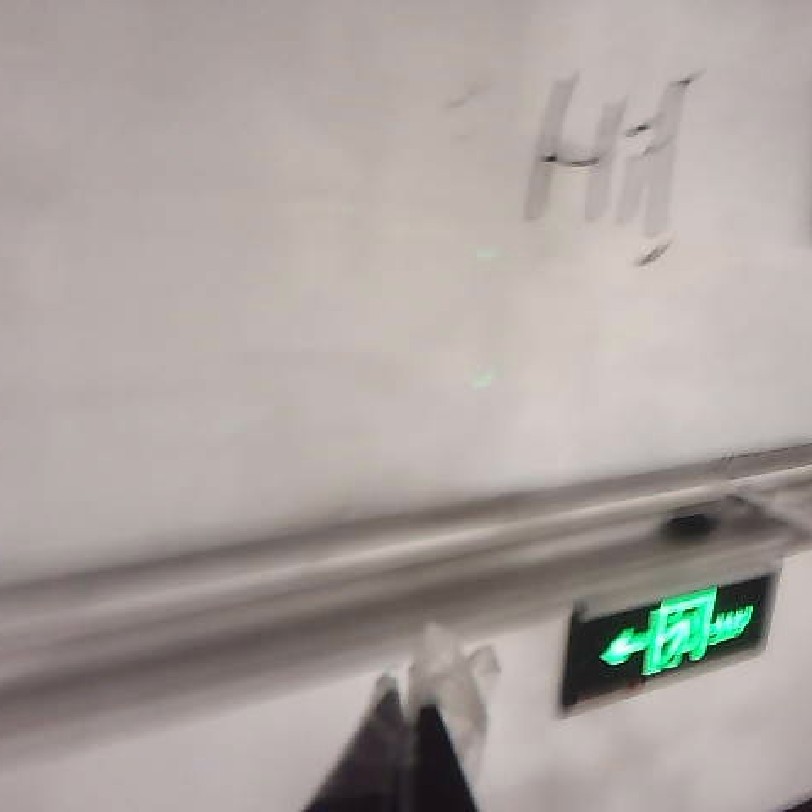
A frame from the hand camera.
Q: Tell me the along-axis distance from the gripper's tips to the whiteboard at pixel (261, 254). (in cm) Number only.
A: 28.1
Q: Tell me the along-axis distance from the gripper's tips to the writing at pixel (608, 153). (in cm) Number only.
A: 38.0
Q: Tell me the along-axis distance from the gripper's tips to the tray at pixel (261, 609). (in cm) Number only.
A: 24.3
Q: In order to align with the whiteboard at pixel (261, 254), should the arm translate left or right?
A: left
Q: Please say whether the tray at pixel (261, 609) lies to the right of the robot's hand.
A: No
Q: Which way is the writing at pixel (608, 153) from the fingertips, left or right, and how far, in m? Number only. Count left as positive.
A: -0.078
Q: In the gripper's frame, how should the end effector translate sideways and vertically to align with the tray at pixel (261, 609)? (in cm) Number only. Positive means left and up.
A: 10.9, -21.6
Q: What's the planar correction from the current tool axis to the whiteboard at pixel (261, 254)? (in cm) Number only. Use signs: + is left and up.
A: 9.4, -3.1
